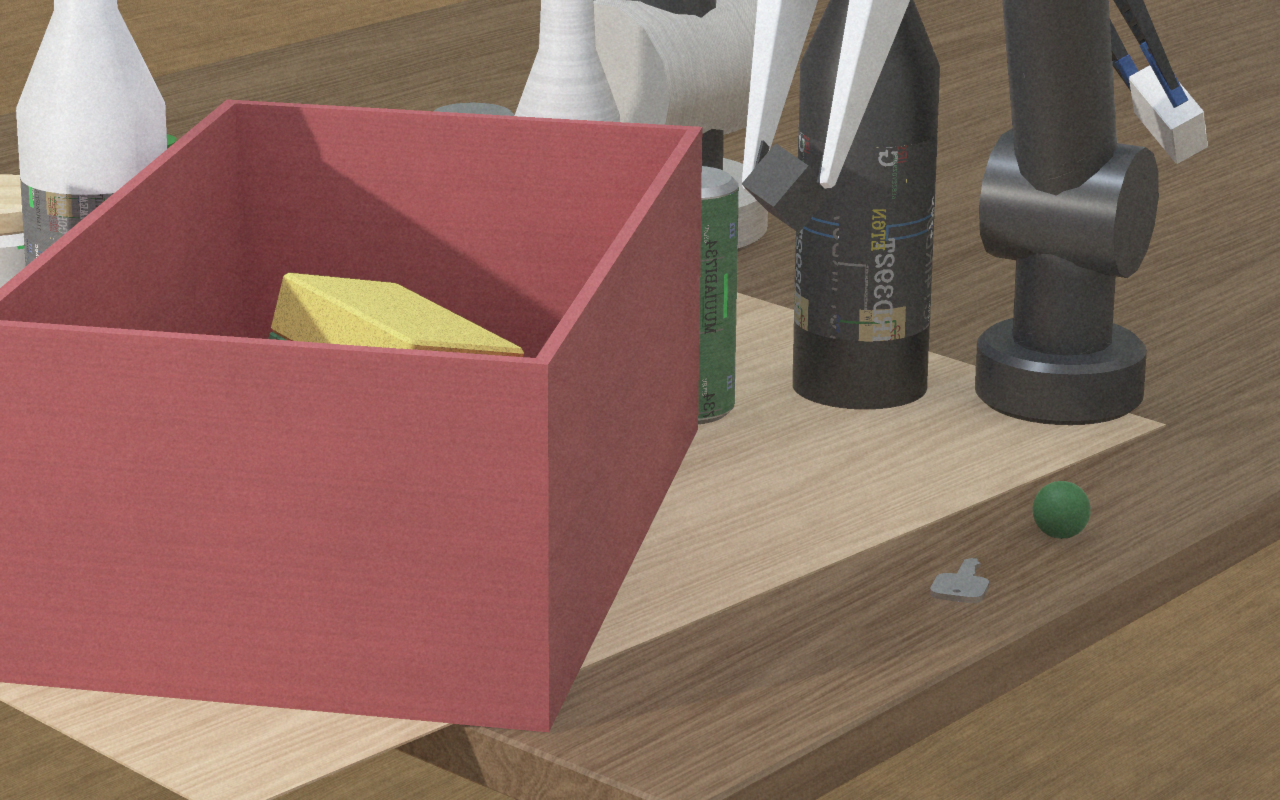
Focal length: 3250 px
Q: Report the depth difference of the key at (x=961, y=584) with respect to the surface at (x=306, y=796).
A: -5.7 ft
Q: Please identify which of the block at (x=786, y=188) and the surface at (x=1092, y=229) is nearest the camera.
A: the block at (x=786, y=188)
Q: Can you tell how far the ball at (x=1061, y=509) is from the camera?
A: 5.3 ft
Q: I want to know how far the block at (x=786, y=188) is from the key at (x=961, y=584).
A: 0.8 ft
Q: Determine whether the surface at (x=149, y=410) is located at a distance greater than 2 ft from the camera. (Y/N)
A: Y
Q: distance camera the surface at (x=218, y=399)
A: 4.6 ft
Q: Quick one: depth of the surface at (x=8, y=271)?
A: 5.8 ft
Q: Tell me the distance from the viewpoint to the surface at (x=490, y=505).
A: 4.5 ft
